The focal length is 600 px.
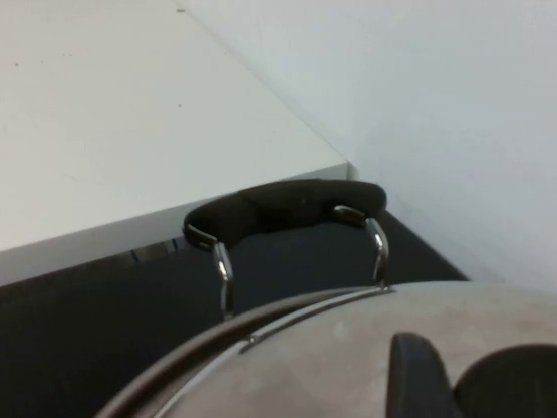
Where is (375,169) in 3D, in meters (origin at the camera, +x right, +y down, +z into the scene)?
(0.074, -0.030, 0.457)

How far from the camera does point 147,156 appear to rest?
47.3 cm

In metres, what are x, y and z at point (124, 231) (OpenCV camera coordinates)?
(-0.103, 0.015, 0.403)

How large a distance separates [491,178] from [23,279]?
29.2 centimetres

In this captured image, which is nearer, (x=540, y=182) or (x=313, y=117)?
(x=540, y=182)

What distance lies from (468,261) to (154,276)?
20.0 centimetres

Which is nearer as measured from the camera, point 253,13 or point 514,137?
point 514,137

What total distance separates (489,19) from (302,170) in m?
0.18

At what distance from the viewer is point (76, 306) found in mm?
352

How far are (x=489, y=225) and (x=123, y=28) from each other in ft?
1.50

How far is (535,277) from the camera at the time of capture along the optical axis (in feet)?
1.15

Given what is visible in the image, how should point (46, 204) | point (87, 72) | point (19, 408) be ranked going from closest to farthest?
point (19, 408), point (46, 204), point (87, 72)

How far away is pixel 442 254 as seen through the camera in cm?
40.8

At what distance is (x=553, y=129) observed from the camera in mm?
314

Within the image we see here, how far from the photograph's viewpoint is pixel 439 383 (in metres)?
0.09

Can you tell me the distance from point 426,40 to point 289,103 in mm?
195

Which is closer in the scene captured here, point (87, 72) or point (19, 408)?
point (19, 408)

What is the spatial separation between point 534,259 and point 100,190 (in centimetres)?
28.8

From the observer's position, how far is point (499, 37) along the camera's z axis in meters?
0.33

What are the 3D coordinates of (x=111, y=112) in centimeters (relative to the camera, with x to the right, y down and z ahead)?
(-14.4, -8.4, 52.1)

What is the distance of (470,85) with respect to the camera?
354mm

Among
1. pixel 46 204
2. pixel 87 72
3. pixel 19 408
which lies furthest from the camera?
pixel 87 72

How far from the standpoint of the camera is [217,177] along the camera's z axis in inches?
17.73
